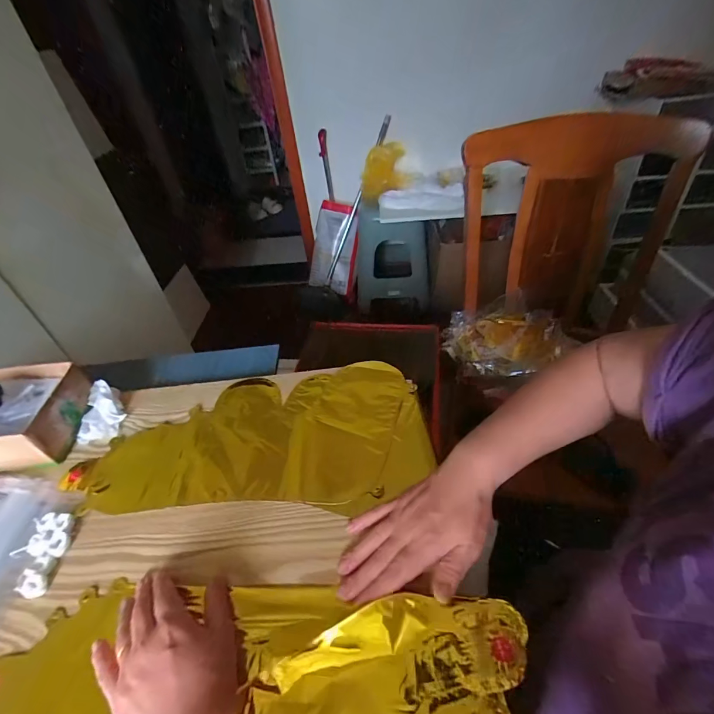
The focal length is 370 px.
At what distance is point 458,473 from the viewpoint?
1.139ft

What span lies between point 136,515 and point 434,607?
334mm

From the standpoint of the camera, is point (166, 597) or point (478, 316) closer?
point (166, 597)

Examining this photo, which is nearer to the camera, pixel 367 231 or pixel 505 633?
pixel 505 633

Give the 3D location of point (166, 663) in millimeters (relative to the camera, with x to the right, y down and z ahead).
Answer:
(-142, 227, 275)

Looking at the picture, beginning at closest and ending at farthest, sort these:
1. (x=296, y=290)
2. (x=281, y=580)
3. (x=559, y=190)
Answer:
(x=281, y=580), (x=559, y=190), (x=296, y=290)

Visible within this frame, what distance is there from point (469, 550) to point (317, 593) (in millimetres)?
144

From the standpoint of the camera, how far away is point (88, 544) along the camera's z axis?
1.314ft

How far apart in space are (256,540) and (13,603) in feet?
0.788

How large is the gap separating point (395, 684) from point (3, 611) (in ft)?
1.249

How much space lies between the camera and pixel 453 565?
1.038ft

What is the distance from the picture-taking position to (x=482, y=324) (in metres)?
0.942

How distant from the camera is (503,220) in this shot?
5.743ft

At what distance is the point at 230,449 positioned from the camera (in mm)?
470

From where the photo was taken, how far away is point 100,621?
34.4 centimetres

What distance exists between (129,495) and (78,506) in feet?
0.197

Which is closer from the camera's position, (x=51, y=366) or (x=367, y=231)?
(x=51, y=366)

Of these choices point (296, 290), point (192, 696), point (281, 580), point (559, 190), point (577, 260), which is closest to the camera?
point (192, 696)

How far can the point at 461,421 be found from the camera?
2.719ft

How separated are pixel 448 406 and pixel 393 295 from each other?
139.3 cm

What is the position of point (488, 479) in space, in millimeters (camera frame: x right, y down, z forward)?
(122, 115, 345)

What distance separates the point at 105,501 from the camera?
435 millimetres

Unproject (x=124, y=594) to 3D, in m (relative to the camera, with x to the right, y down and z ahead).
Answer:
(-0.225, 0.230, 0.359)
